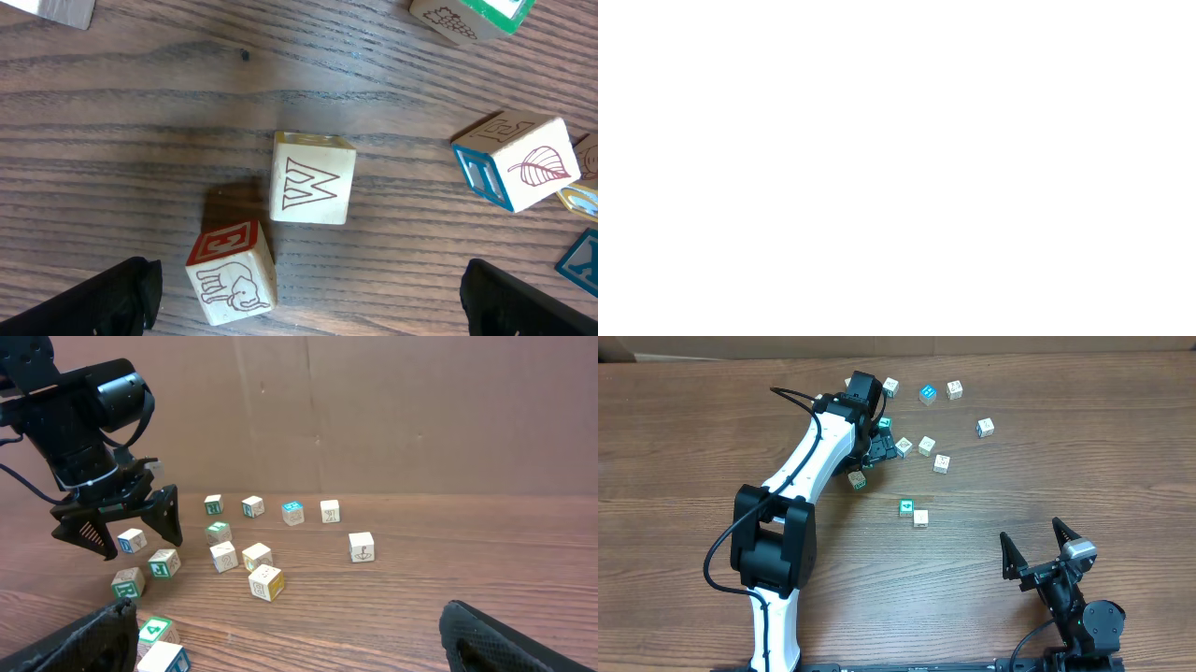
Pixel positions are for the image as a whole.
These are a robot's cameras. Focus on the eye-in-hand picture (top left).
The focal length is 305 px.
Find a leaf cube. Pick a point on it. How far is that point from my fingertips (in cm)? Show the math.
Where the fingertips would meet: pixel (297, 276), depth ~ 9.5 cm
Leaf cube: pixel (514, 161), depth ~ 11.8 cm
Forward = object depth - fingertip depth = 11.8 - 9.5 = 2.3 cm
Right of the fingertips ~ 8.5 cm
Down from the fingertips ~ -3.7 cm
Distance = sqrt(forward**2 + right**2 + down**2) = sqrt(2.3**2 + 8.5**2 + (-3.7)**2) = 9.6 cm
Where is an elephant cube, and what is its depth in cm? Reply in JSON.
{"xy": [232, 273], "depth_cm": 12.0}
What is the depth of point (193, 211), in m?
0.143
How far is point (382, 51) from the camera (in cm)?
13.3
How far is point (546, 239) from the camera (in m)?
0.166
